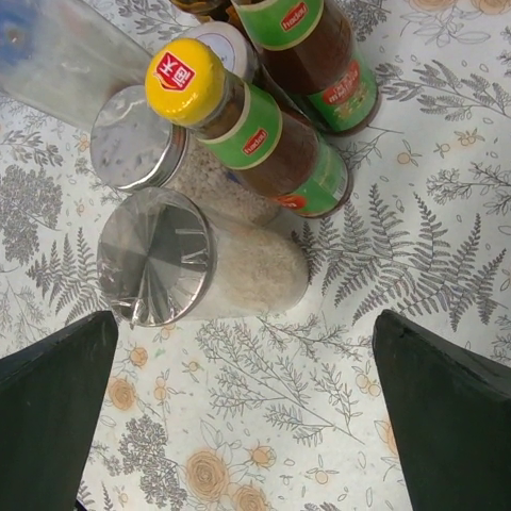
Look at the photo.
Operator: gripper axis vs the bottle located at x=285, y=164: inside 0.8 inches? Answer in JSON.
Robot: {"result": false}
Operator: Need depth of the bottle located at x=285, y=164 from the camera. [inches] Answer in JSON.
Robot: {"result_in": 9.7}
